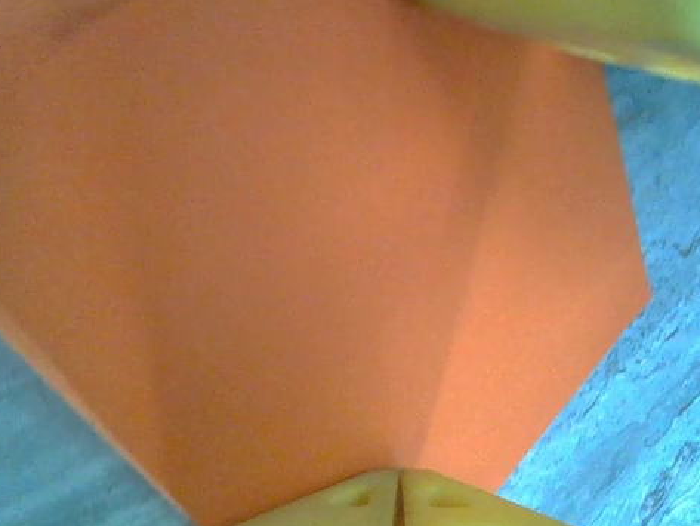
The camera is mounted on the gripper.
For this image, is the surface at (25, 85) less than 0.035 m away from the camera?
no
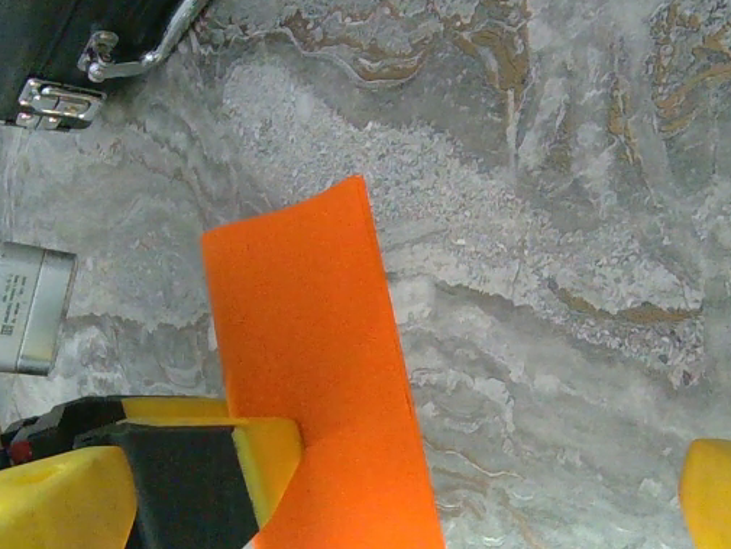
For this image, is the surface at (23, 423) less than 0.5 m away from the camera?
yes
